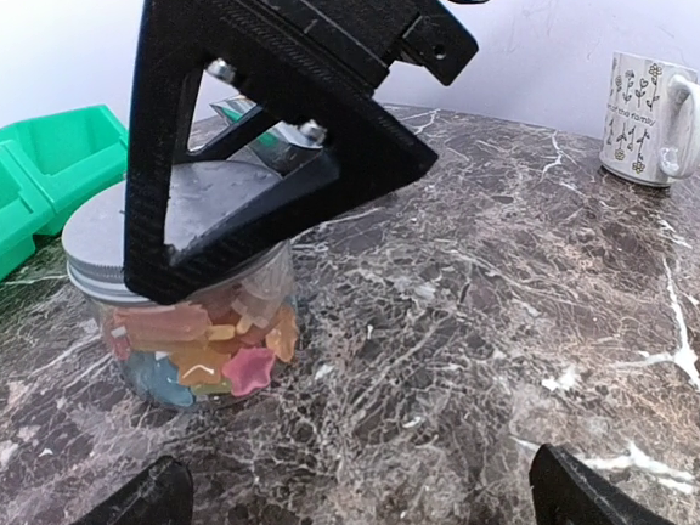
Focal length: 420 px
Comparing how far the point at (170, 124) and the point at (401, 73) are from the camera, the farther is the point at (401, 73).
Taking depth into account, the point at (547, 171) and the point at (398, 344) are 25.7 centimetres apart.
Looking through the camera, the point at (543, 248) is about 22.6 centimetres away.
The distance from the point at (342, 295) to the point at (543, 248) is 12.4 centimetres.
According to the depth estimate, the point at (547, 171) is 33.6 centimetres from the camera.
